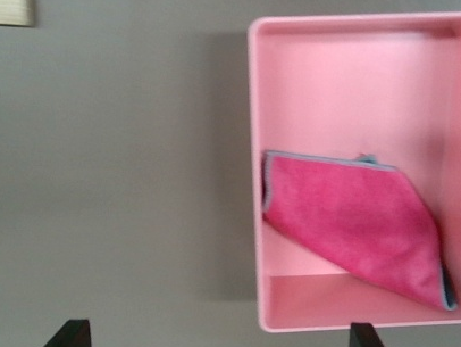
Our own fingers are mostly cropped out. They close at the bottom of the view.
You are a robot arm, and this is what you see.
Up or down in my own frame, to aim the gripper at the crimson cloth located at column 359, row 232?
Shift down.
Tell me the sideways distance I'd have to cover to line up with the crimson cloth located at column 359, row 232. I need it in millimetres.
About 143 millimetres to the right.
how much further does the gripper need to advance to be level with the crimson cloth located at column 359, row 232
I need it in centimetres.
36.6 centimetres more.
